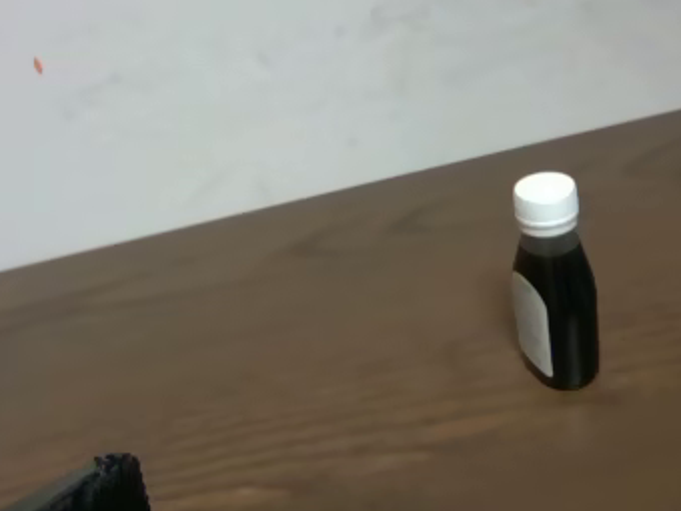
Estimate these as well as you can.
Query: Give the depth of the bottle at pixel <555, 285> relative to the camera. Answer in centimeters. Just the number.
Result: 30.1
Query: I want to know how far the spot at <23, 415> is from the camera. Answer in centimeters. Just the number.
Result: 44.1
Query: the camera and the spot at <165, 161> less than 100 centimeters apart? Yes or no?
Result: yes
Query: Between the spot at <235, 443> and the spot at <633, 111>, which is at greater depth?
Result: spot at <633, 111>
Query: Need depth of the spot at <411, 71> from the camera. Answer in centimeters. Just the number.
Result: 57.4
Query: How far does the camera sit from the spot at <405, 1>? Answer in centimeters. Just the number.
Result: 54.5
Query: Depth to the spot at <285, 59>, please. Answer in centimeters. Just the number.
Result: 56.6
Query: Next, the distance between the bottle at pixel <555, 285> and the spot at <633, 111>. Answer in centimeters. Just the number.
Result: 38.4
